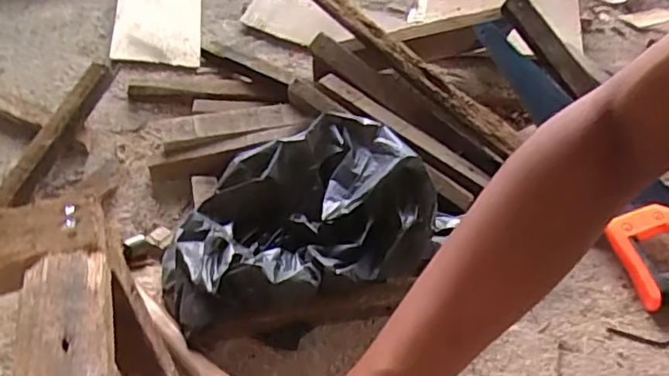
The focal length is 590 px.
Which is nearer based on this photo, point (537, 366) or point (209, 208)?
point (537, 366)

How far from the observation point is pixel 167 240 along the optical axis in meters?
0.65

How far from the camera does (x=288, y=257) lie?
1.842 ft

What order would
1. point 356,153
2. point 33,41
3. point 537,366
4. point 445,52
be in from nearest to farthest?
point 537,366
point 356,153
point 445,52
point 33,41

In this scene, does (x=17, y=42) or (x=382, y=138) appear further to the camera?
(x=17, y=42)

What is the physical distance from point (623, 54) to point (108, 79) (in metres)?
0.75

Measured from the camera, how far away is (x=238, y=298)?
520 millimetres

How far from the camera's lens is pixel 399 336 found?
1.181ft

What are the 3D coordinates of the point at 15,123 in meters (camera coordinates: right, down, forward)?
(-0.418, -0.085, 0.772)

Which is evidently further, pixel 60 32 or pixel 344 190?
pixel 60 32

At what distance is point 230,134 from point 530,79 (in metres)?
0.44

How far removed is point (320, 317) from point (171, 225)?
22.5 cm

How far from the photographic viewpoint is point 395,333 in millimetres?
363

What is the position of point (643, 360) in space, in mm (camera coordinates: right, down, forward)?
(289, 161, 552)

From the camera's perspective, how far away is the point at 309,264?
53.3cm

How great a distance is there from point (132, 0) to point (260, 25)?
214 mm

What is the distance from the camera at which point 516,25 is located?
78.8cm

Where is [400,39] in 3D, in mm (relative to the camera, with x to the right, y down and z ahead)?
(85, -190, 754)

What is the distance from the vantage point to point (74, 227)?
25.2cm

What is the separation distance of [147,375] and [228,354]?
24.1cm

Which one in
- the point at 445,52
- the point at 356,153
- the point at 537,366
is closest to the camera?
the point at 537,366

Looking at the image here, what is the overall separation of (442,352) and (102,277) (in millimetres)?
213

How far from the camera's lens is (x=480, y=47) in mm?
825
